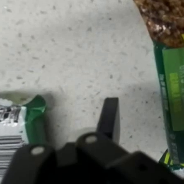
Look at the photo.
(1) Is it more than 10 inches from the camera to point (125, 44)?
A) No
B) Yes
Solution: A) No
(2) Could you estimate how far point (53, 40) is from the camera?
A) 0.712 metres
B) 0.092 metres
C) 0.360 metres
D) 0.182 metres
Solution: D) 0.182 metres
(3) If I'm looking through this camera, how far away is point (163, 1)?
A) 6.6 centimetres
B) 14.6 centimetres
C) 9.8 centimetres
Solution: B) 14.6 centimetres
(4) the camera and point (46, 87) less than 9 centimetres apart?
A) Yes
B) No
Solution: B) No
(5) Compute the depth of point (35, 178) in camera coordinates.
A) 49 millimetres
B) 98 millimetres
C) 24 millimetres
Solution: B) 98 millimetres
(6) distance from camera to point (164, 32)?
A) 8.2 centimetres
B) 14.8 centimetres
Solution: B) 14.8 centimetres
